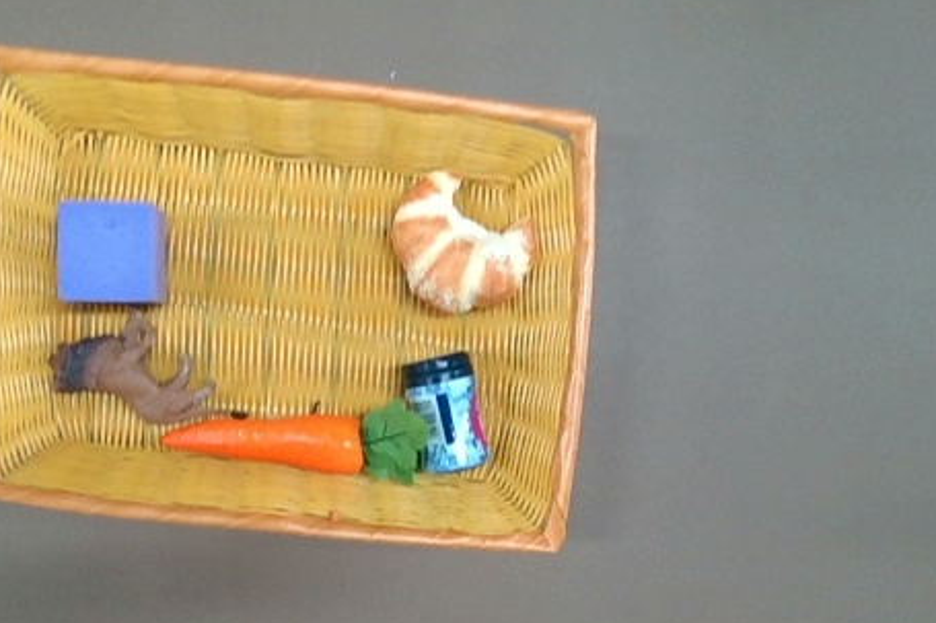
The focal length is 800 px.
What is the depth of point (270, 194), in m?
0.561
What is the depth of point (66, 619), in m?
0.577
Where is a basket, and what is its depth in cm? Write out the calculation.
Position in the image: (278, 177)
Endpoints: (249, 527), (293, 77)
Span in the image = sqrt((293 - 249)^2 + (527 - 77)^2) = 452 px
Real span: about 28.5 cm
Depth = focal length * real span / span in the image = 800 * 28.5 / 452 = 50.4 cm
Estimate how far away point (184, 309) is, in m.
0.565
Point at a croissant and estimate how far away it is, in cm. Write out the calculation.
Position in the image: (461, 266)
Endpoints: (397, 213), (519, 286)
Span in the image = sqrt((519 - 397)^2 + (286 - 213)^2) = 142 px
Real span: about 9.5 cm
Depth = focal length * real span / span in the image = 800 * 9.5 / 142 = 53.5 cm
